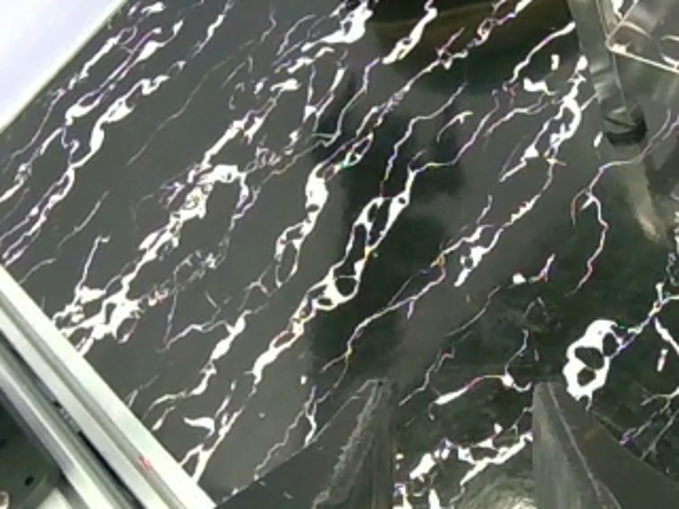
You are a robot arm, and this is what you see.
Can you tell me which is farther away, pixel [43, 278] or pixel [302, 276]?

pixel [43, 278]

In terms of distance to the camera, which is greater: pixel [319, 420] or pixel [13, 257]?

pixel [13, 257]

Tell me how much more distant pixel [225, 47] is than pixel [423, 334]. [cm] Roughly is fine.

21

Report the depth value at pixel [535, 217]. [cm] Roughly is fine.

45

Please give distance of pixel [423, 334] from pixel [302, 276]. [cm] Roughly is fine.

9

